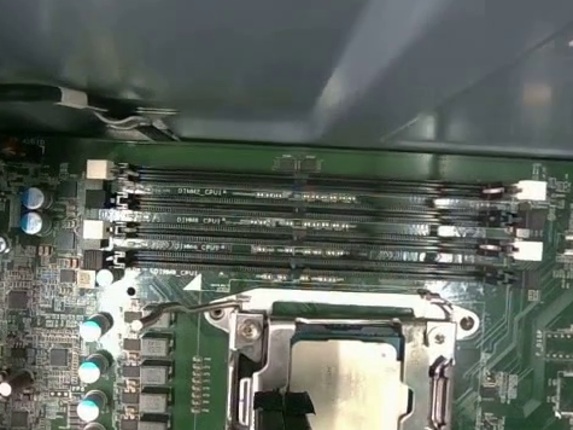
> What's the camera's distance to the point at (x=232, y=27), in inches? Answer in JSON.
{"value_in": 3.4}
> the point at (x=438, y=109) further from lens than the point at (x=129, y=378)
Answer in JSON.
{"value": false}
> Which lies at a shorter distance from the camera: the point at (x=432, y=117) or the point at (x=140, y=317)? Answer in JSON.
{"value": "point at (x=432, y=117)"}
> How much distance separates the camera from the point at (x=554, y=53), in inches? Answer in JSON.
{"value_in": 3.4}
> Tell me how far into the scene the point at (x=152, y=52) sits, measured from the camera. (in inches) Answer in JSON.
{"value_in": 4.0}
